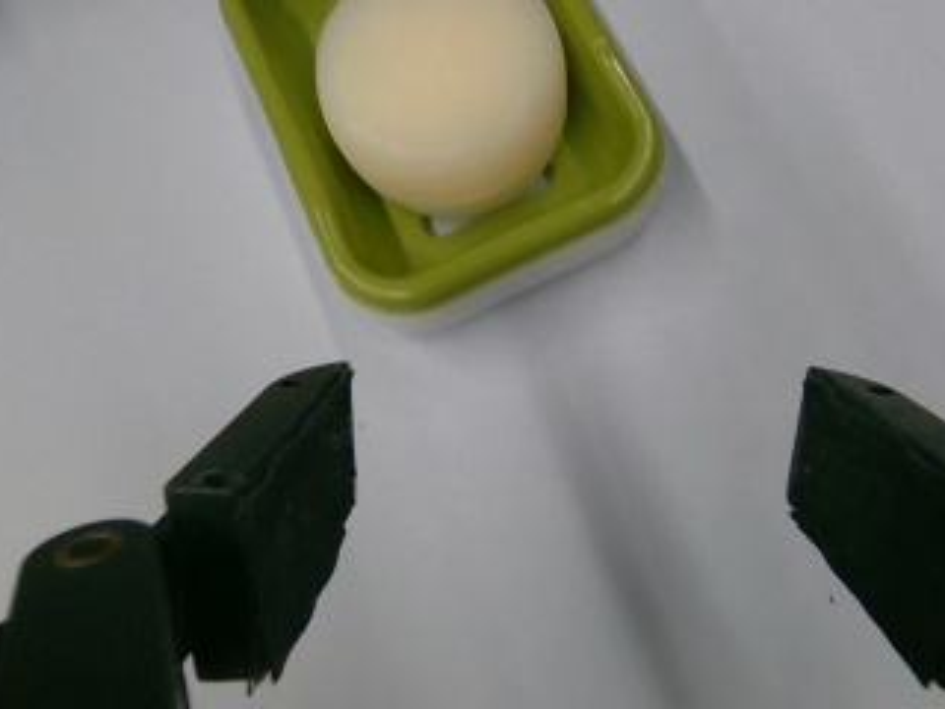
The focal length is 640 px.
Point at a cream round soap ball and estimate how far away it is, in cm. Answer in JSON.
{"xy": [438, 69], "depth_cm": 15.6}
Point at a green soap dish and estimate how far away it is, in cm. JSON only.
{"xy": [426, 276], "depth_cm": 15.9}
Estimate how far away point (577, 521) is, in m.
0.181
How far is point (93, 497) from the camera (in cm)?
19.5
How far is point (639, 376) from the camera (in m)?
0.187
